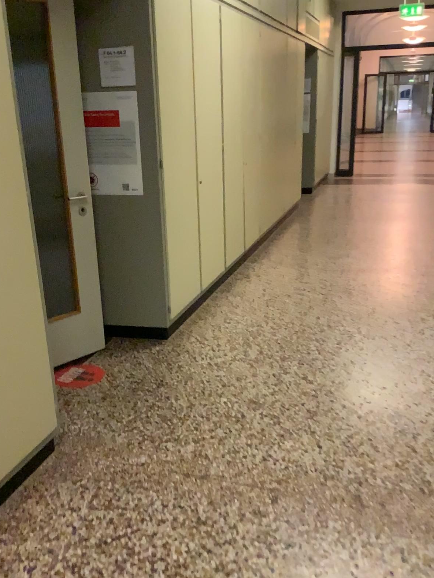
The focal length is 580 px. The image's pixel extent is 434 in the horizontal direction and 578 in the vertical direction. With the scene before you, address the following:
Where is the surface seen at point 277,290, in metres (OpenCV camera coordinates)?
(0.49, 0.01, 4.73)

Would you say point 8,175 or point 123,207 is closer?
point 8,175

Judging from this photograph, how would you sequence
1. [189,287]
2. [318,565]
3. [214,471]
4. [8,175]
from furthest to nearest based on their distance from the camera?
1. [189,287]
2. [214,471]
3. [8,175]
4. [318,565]

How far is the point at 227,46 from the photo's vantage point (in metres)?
4.55

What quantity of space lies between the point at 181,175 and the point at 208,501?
2.14 metres

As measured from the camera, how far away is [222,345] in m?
3.72

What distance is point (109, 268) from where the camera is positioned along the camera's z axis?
12.1 feet

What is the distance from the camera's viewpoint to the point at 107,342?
3.77 meters

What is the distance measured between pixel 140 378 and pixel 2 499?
46.3 inches

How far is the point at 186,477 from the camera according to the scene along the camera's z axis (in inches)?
95.2

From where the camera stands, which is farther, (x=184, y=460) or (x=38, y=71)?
(x=38, y=71)

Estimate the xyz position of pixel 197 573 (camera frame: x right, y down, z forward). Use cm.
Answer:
(-6, 94, 193)

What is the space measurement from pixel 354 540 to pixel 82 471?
113 cm

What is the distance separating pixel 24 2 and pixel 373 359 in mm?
2826

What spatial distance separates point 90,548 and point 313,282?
10.8 feet

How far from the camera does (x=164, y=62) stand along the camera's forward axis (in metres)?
3.41

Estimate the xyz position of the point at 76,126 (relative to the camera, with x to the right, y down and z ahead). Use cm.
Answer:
(-79, -92, 326)

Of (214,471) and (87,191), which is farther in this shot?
(87,191)

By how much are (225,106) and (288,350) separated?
2.08m

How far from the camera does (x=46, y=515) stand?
2.18 metres

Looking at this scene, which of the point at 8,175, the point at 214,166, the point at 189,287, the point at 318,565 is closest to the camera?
the point at 318,565

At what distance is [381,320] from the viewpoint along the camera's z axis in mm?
4075

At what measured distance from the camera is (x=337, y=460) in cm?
251
